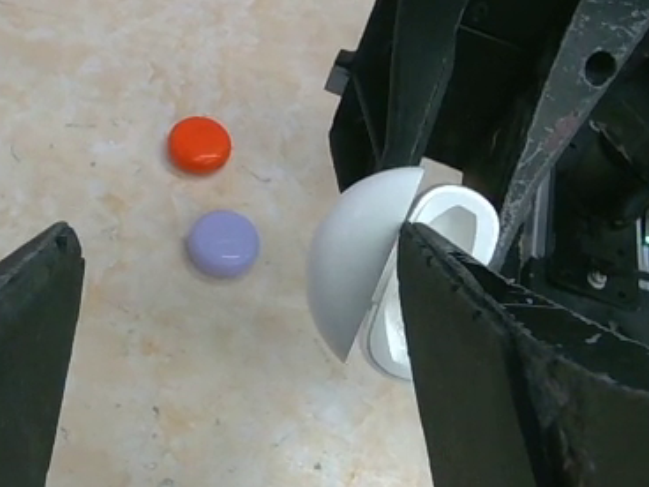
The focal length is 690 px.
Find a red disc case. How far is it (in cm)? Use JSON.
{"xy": [201, 147], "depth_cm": 52.2}
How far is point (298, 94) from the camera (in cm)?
60.3
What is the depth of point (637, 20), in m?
0.175
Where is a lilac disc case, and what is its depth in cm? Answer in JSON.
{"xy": [224, 244], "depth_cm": 47.1}
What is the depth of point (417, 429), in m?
0.432
